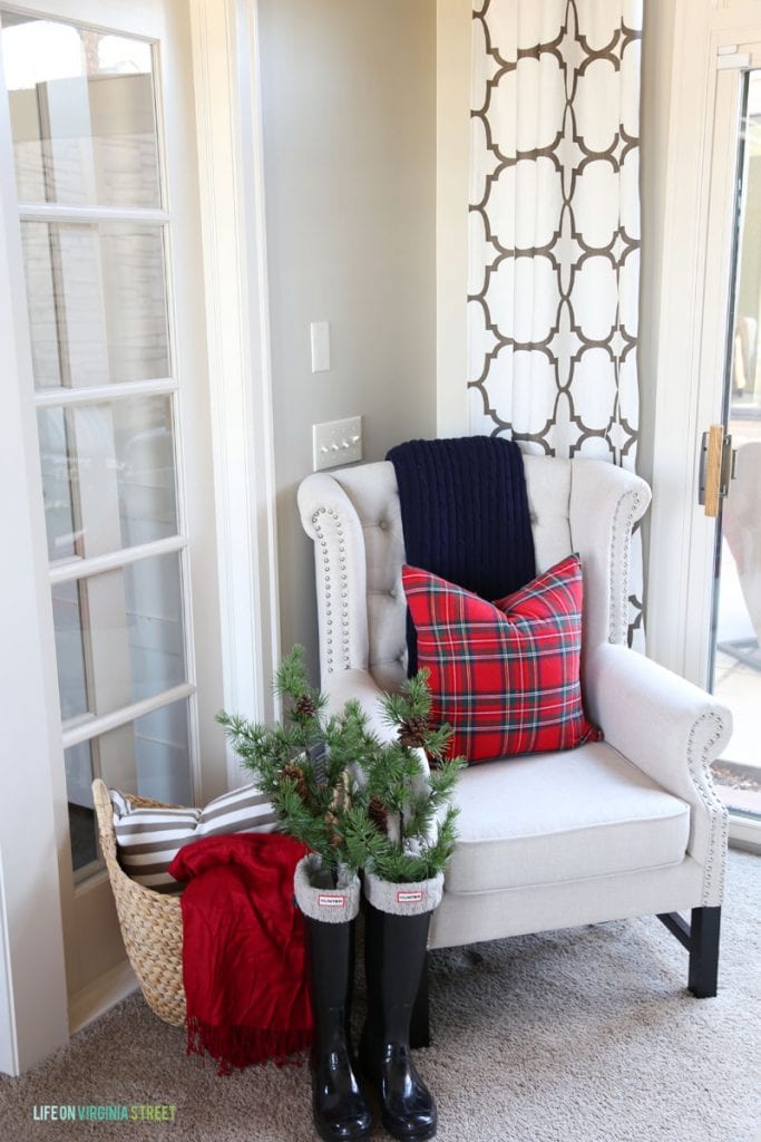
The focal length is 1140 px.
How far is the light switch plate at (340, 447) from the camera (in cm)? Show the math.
Edges: (360, 416), (314, 471)
Actual size ≈ 17.1 cm
Size in the image = sqrt((360 - 314)^2 + (471 - 416)^2) = 72 px
Distance from the camera = focal length * actual size / size in the image = 1140 * 17.1 / 72 = 270.8 cm
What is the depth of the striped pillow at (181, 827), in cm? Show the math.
Edges: (114, 835), (276, 828)
Actual size ≈ 31.4 cm
Size in the image = sqrt((276 - 114)^2 + (835 - 828)^2) = 162 px
Distance from the camera = focal length * actual size / size in the image = 1140 * 31.4 / 162 = 221.0 cm
